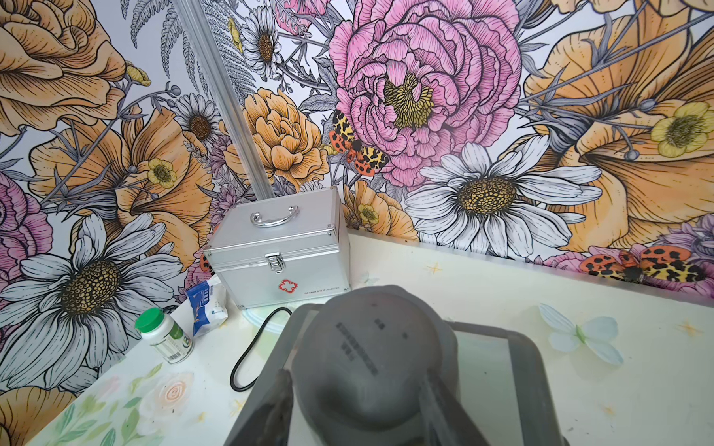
**Question:** How far does the camera sit from the surface at 562,38?
A) 62.6 cm
B) 107.3 cm
C) 36.6 cm
**Answer:** C)

**Question:** Quick one: depth of the surface at 233,294?
A) 53.5 cm
B) 115.0 cm
**Answer:** A)

**Question:** How far is the surface at 655,254 from where the picture was taken?
A) 24.5 cm
B) 44.6 cm
**Answer:** B)

